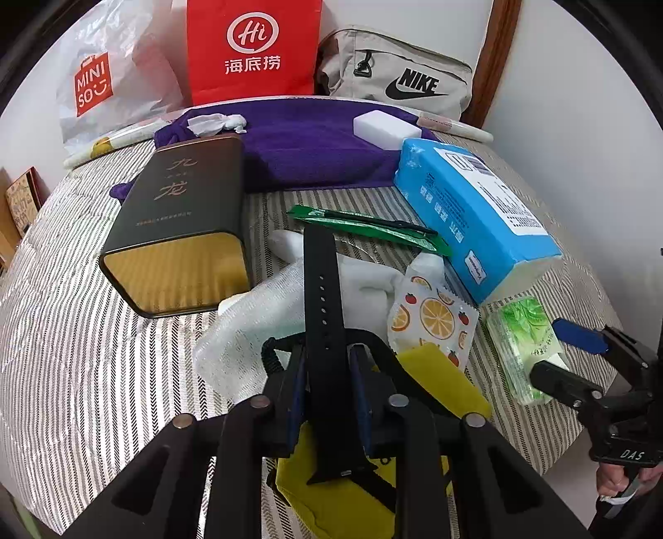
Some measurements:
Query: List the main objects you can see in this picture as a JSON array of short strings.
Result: ["white plastic bag", "red bag", "Nike bag", "purple cloth", "white block", "thick black book", "blue box", "green packet", "fruit-print pouch", "green and clear packet", "black strap", "yellow and black item", "white bubble wrap"]
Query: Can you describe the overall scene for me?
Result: An assortment of items is spread over a round surface covered in striped fabric, with several bags standing at the back. A black gripper reaches in from the bottom, with a black strap upright between its jaws. Another gripper and part of a person's hand are visible on the right.
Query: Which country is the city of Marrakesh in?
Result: Marrakesh is in Morocco.
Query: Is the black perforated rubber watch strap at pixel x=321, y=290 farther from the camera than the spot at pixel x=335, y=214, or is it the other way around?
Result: The spot at pixel x=335, y=214 is further.
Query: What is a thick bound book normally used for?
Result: It is normally used for reading or looking up information.
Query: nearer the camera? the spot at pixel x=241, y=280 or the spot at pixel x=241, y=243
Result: That's the spot at pixel x=241, y=243.
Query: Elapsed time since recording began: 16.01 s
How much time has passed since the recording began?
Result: 16.01 seconds
